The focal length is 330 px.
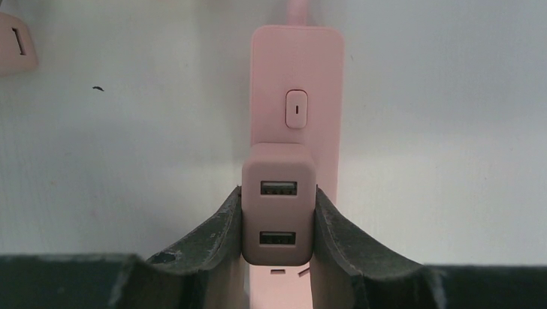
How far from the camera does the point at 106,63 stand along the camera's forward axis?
0.516 feet

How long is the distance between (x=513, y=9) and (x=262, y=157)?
16.6 centimetres

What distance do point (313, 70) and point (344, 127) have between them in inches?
1.95

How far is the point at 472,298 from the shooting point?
1.24 inches

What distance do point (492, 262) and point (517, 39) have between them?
0.138 metres

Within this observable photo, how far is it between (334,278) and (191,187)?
0.121 meters

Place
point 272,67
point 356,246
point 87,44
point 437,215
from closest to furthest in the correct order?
point 356,246 < point 272,67 < point 87,44 < point 437,215

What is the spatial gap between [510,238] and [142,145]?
0.230m

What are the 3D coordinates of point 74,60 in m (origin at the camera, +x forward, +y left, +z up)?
(0.156, 0.095, 0.045)

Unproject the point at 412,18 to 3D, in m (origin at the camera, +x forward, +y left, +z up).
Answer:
(0.166, -0.073, 0.071)

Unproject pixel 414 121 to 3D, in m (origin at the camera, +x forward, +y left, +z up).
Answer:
(0.178, -0.079, 0.018)

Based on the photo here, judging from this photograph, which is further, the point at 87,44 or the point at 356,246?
the point at 87,44

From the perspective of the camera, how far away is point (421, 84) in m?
0.174

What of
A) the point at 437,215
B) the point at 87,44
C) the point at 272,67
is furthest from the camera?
the point at 437,215

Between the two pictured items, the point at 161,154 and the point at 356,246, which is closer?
the point at 356,246

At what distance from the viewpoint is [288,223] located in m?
0.112

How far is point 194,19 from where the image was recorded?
0.157m

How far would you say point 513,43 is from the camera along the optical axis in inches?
6.84

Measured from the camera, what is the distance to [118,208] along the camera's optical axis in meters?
0.173

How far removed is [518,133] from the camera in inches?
7.31

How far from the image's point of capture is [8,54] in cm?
14.5

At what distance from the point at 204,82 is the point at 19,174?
0.341 ft
